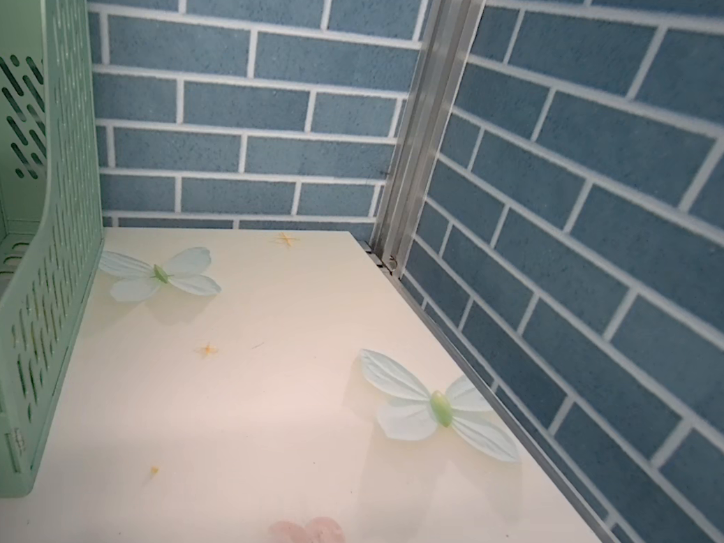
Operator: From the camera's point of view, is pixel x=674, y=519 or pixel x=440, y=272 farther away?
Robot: Pixel x=440, y=272.
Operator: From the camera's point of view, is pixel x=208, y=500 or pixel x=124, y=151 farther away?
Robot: Pixel x=124, y=151.
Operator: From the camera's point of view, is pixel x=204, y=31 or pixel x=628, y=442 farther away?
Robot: Pixel x=204, y=31.
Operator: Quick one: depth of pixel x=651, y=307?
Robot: About 34.5 cm.
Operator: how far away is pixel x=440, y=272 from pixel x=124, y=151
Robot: About 33.0 cm.
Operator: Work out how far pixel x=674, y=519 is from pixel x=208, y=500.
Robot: About 27.6 cm.
